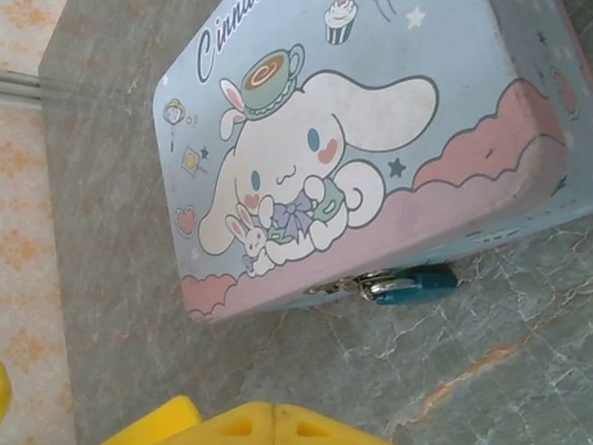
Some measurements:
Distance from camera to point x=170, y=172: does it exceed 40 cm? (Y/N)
N
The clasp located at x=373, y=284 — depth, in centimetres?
The depth is 19.1 cm.
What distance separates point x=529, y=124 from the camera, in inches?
4.7 in, roughly.
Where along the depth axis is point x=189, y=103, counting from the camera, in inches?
Roughly 9.3 in.
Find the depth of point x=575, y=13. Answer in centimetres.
Around 18.2 cm.
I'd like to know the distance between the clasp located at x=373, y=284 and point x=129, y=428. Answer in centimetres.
Just about 10.4 cm.
